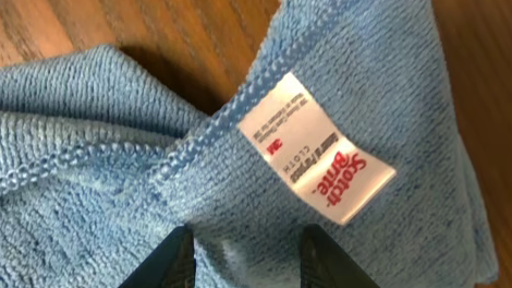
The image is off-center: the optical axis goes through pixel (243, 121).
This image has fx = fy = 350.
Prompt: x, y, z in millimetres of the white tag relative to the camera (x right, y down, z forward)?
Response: (27, 16, 106)

